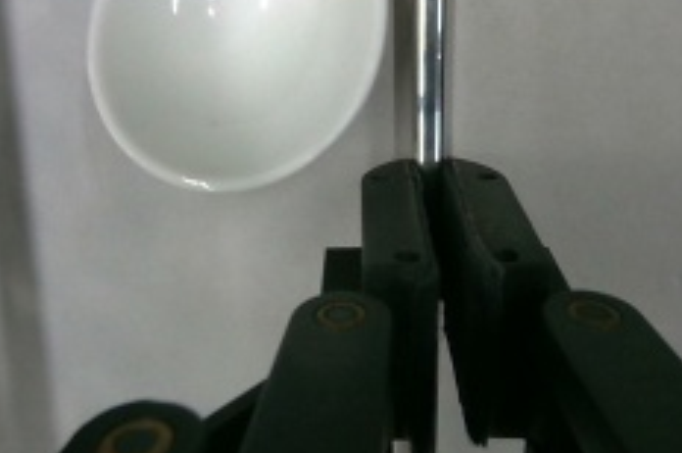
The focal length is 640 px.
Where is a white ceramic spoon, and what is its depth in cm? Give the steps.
Location: (239, 10)
Endpoints: (95, 2), (386, 2)
Size in pixels = 386 - 95 = 291 px
Physical size ≈ 4.9 cm
Depth = focal length * physical size / size in pixels = 640 * 4.9 / 291 = 10.8 cm
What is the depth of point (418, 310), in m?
0.07
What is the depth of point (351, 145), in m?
0.11
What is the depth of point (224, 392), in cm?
11.6
